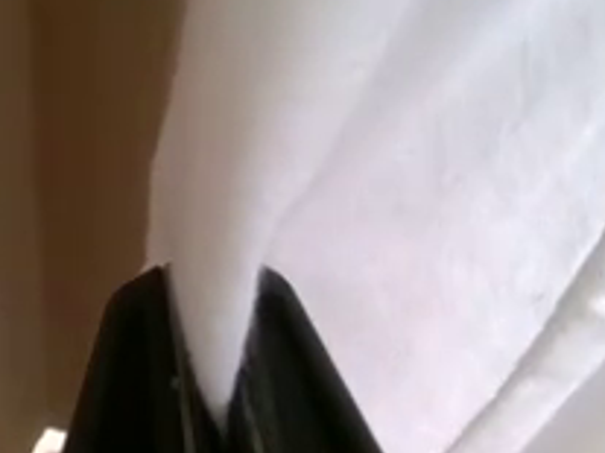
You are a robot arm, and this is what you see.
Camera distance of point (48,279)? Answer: It's 96.2 cm away.
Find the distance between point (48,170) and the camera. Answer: Roughly 84.3 cm from the viewpoint.
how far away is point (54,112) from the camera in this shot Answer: About 79.3 cm.
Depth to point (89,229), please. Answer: About 90.9 cm from the camera.
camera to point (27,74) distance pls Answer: 74.8 cm.
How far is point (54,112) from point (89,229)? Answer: They're about 15.2 cm apart.
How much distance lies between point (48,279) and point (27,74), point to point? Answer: Roughly 28.0 cm in a straight line.
